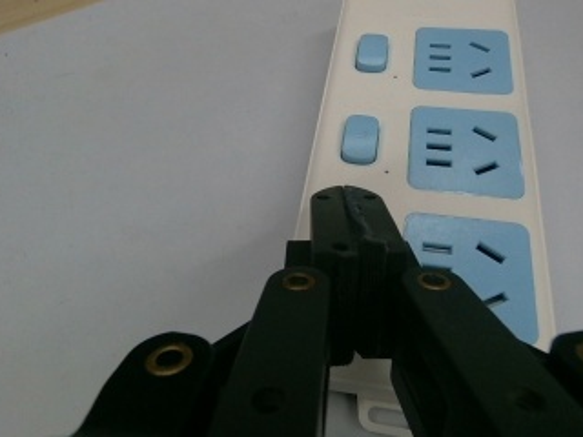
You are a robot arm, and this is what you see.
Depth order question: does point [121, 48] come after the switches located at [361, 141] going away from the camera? Yes.
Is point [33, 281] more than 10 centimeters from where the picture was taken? Yes.
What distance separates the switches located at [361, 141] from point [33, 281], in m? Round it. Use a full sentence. The estimated distance from point [33, 281] to the switches located at [361, 141] is 0.13 meters.
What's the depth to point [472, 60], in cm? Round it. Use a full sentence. Point [472, 60] appears at a camera distance of 14 centimeters.
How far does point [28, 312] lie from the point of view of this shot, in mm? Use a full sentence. Point [28, 312] has a depth from the camera of 147 millimeters.
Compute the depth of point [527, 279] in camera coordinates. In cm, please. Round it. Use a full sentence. The camera is separated from point [527, 279] by 10 centimeters.
